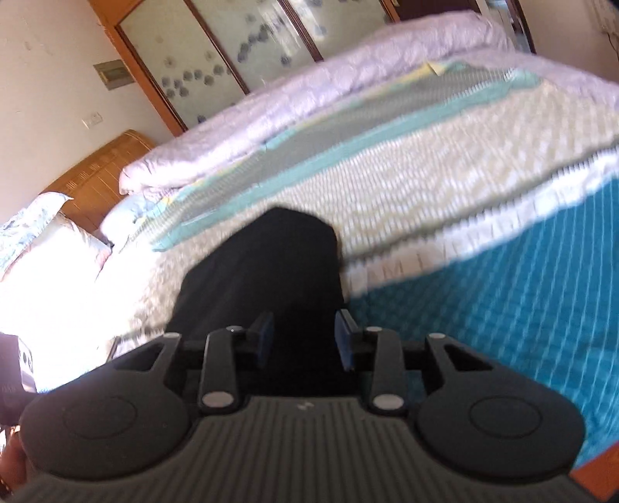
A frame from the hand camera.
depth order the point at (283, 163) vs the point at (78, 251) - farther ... The point at (78, 251)
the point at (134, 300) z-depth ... 0.551m
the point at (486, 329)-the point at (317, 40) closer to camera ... The point at (486, 329)
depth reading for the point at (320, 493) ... 0.033m
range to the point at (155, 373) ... 0.062m
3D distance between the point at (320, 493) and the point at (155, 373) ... 0.050m
